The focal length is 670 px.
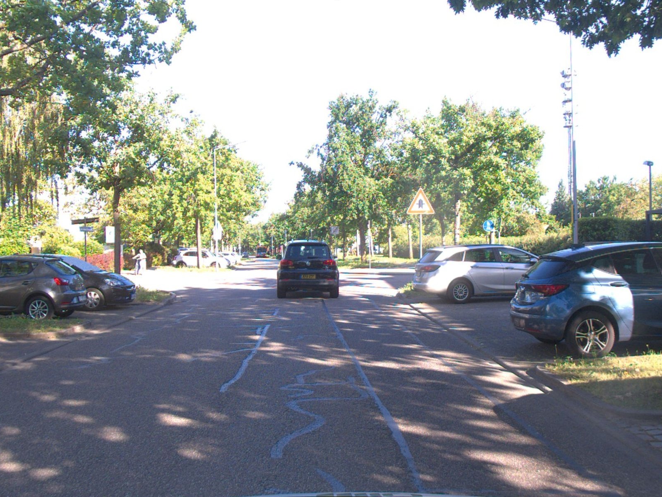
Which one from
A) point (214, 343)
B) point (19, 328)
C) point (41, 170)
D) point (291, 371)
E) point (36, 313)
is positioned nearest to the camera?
point (291, 371)

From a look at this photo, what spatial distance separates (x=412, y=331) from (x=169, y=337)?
4.43 meters

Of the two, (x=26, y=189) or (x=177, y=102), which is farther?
(x=26, y=189)

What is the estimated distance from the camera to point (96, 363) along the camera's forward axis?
9.51m

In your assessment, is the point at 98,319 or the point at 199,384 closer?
the point at 199,384

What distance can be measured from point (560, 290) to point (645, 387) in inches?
92.2

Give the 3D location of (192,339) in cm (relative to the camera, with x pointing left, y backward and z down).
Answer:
(237, -1143, 148)

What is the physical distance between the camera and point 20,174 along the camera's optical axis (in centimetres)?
2481

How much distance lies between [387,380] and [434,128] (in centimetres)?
1549

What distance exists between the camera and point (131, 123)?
22.5 meters

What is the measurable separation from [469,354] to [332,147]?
126ft

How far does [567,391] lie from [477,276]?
1058 cm

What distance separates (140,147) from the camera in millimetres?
21219

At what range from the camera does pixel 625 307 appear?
884 centimetres

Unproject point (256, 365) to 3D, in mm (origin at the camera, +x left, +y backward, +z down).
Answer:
(954, -8620, 1442)

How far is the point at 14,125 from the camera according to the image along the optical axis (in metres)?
23.8

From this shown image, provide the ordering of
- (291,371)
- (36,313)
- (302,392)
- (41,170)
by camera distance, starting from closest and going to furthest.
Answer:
(302,392)
(291,371)
(36,313)
(41,170)

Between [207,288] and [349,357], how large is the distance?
59.1ft

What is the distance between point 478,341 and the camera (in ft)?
35.7

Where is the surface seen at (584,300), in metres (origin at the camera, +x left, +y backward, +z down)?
(-3.36, -8.84, 0.65)

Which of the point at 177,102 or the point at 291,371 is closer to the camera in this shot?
the point at 291,371

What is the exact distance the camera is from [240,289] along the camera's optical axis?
2457 cm

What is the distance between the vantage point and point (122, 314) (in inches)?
674
